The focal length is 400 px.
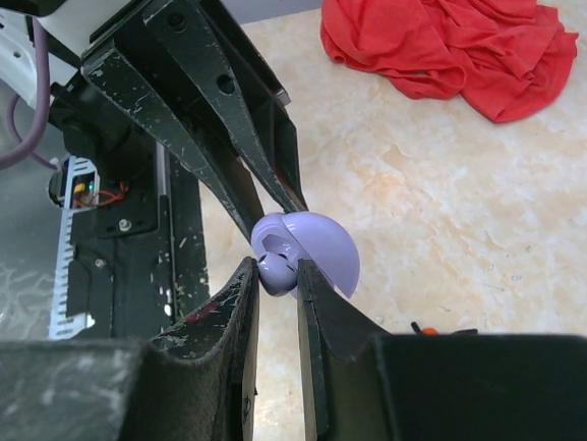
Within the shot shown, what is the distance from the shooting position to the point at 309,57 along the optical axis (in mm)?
590

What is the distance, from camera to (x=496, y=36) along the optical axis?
0.522 metres

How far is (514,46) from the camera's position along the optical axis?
52.3 cm

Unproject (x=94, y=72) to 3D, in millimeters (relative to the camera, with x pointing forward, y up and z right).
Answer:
(174, 66, -89)

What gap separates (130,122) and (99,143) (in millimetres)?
55

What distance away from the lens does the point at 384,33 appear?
1.749ft

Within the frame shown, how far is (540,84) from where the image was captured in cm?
51.3

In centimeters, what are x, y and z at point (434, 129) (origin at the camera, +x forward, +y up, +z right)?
(50.3, 11.5, 18.0)

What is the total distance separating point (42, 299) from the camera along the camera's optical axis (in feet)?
1.402

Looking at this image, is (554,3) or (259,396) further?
(554,3)

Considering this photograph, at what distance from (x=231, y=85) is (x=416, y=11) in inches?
17.57

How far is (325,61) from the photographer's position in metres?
0.582

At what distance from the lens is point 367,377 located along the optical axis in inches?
1.61

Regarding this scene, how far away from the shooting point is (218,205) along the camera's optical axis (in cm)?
47.5

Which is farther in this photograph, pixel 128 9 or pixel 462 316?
pixel 462 316

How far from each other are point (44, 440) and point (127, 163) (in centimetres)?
48.3

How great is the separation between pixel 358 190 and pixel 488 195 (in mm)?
147

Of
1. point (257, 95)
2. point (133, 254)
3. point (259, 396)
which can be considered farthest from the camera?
point (133, 254)

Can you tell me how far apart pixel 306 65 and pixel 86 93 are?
31.7 cm

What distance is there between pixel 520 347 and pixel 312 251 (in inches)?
5.25

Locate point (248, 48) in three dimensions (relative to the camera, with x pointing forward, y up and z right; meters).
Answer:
(0.214, 0.093, -0.024)

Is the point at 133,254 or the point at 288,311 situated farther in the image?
the point at 133,254

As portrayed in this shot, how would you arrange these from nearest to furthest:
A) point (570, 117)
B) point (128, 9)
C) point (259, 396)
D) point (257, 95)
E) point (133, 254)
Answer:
point (128, 9)
point (257, 95)
point (259, 396)
point (133, 254)
point (570, 117)
